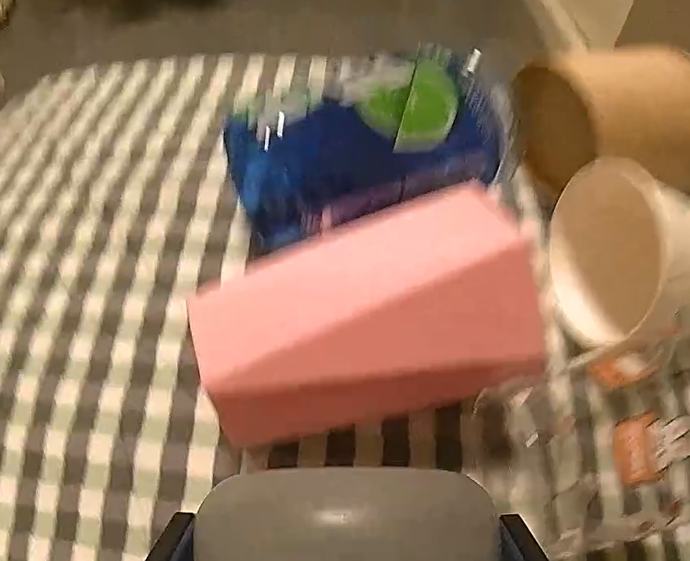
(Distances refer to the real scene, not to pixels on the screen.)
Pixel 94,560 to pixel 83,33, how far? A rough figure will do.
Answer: Pixel 83,33 lies at a distance from pixel 94,560 of about 172 cm.
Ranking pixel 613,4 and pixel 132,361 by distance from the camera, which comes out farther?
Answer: Between pixel 613,4 and pixel 132,361, the object deeper in the scene is pixel 613,4.
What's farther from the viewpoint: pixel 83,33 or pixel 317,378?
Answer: Measured from the camera, the farther of pixel 83,33 and pixel 317,378 is pixel 83,33.
